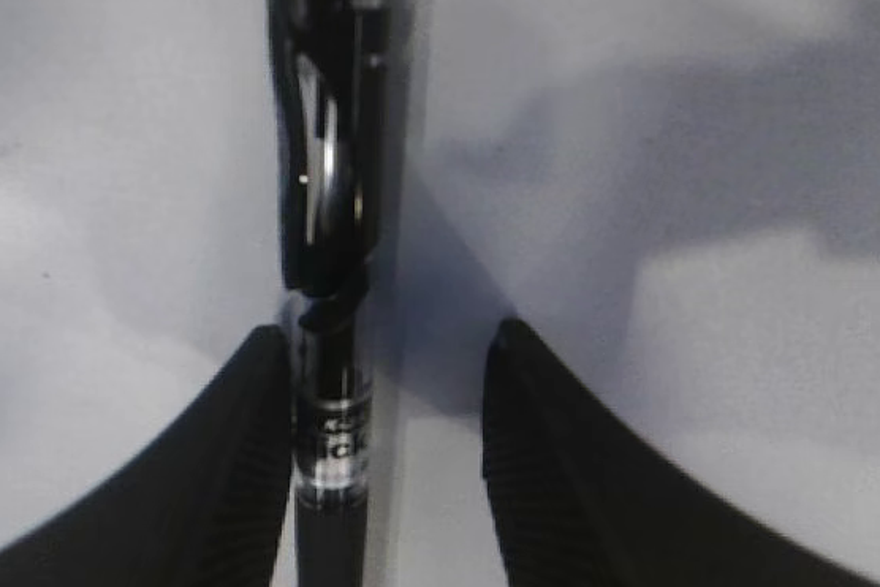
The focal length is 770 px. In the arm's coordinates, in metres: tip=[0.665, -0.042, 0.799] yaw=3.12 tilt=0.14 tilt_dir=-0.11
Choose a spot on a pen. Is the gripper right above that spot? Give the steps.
Pen: pixel (333, 231)
Going straight down, the gripper lands at: (384, 346)
Offset right in the image ≈ -0.007 m
Offset up in the image ≈ 0.024 m
Image right, in the arm's axes = (cos(yaw), sin(yaw)) = (cos(3.12), sin(3.12)) = (-1.000, 0.022)
Image up, in the arm's axes = (-sin(yaw), cos(yaw)) = (-0.022, -1.000)
Move = offset right × image right + offset up × image up = -0.007 × (-1.000, 0.022) + 0.024 × (-0.022, -1.000) = (0.006, -0.024) m
New position = tip + move = (0.665, -0.042) + (0.006, -0.024) = (0.671, -0.066) m
Length of the move = √(0.006² + (-0.024)²) = 0.025 m
Lined up (within 0.02 m)? 0.025 ≥ 0.02, so no
